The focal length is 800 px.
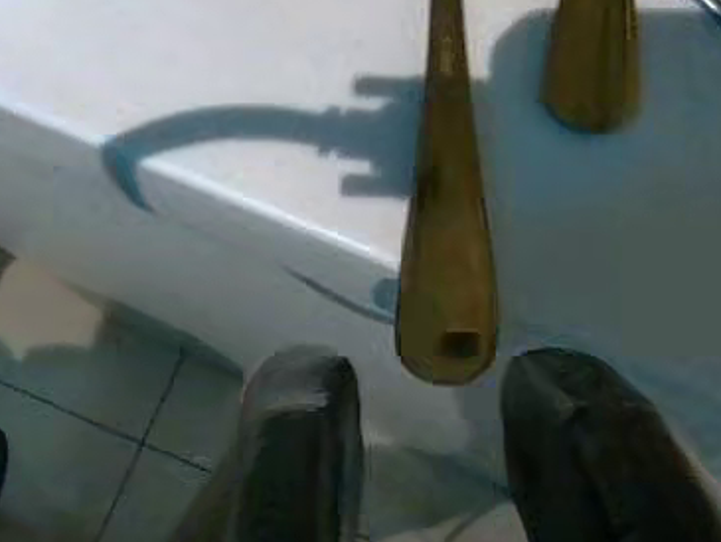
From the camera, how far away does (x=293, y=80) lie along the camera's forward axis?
0.488ft

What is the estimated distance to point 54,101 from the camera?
0.148m

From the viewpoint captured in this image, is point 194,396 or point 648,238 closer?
point 648,238

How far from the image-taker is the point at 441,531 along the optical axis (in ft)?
2.662

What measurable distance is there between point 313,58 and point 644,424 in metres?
0.099

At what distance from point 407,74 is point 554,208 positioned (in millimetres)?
36

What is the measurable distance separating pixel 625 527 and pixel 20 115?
0.429 feet

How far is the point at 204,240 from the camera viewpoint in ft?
0.630

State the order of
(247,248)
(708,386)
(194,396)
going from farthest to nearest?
(194,396) > (247,248) > (708,386)

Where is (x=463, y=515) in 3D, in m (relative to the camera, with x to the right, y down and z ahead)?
(0.107, 0.254, 0.815)

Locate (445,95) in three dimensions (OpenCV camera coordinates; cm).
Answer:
(1.5, -3.1, 14.5)

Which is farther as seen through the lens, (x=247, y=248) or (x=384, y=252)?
(x=247, y=248)

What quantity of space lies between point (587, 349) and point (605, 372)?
0.172 feet

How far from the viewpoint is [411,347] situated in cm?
13.7

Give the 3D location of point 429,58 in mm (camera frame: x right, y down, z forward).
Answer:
(13, -39, 148)

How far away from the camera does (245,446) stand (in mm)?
74

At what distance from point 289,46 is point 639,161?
2.65 inches

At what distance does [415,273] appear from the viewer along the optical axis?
0.138 metres

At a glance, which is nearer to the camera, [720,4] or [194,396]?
[720,4]

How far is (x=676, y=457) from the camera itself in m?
0.071

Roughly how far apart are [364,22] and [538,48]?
0.107ft

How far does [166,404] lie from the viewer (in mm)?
831

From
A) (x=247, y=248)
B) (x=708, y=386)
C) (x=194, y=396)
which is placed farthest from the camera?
(x=194, y=396)
